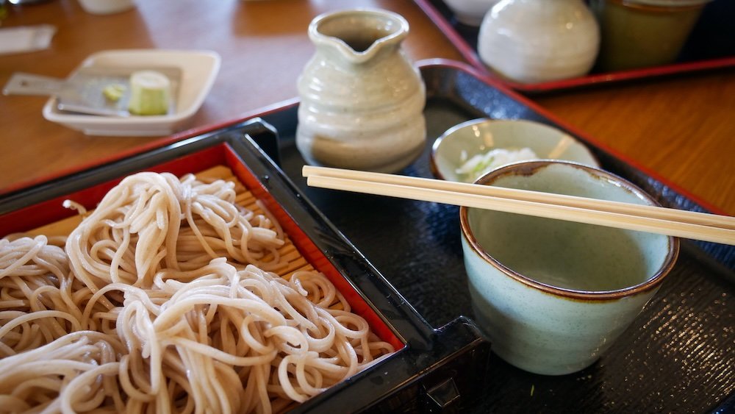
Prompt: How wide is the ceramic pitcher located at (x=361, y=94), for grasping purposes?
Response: 8.2 cm.

